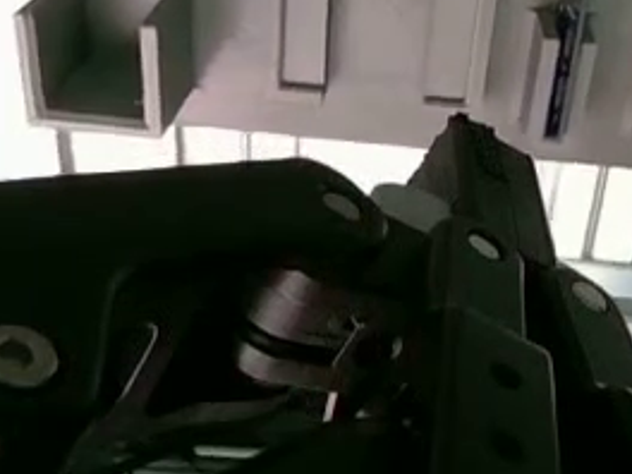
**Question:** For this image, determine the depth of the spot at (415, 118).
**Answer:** Its depth is about 29.6 centimeters.

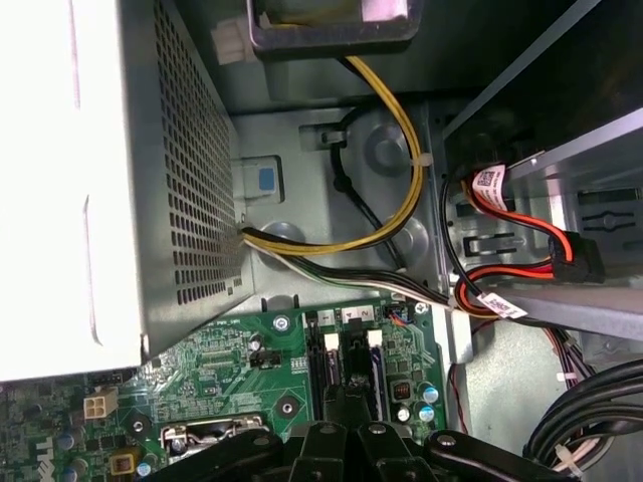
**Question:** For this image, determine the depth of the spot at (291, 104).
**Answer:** Its depth is about 21.5 centimeters.

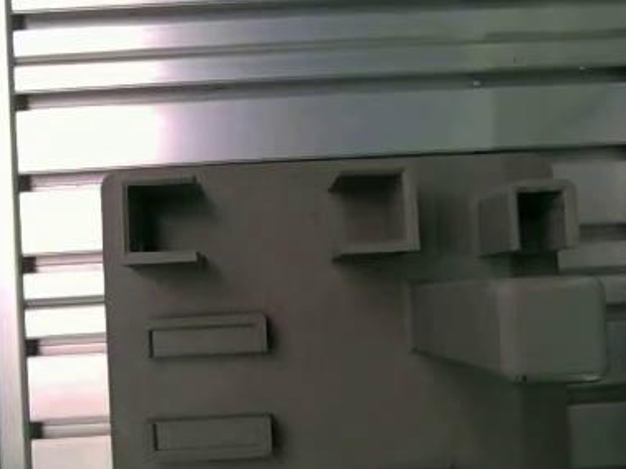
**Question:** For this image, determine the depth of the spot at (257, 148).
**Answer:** Its depth is about 32.0 centimeters.

